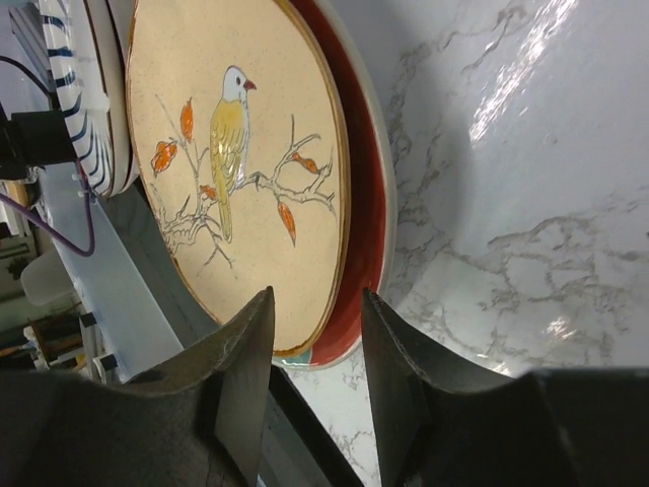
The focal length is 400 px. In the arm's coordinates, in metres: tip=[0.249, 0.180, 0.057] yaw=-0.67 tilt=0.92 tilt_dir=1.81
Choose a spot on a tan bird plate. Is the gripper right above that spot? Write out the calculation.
Tan bird plate: pixel (239, 132)
Going straight down, the gripper lands at: (337, 290)
Error right in the image ≈ -0.080 m
Error up in the image ≈ 0.054 m
Image right, in the arm's axes = (cos(yaw), sin(yaw)) = (cos(-0.67), sin(-0.67)) = (0.784, -0.621)
Image up, in the arm's axes = (-sin(yaw), cos(yaw)) = (0.621, 0.784)
Move = error right × image right + error up × image up = -0.080 × (0.784, -0.621) + 0.054 × (0.621, 0.784) = (-0.029, 0.092) m
Target = tip + move = (0.249, 0.180) + (-0.029, 0.092) = (0.220, 0.272) m
Length of the move = √((-0.029)² + 0.092²) = 0.096 m
Lined up (within 0.02 m)? 0.096 ≥ 0.02, so no
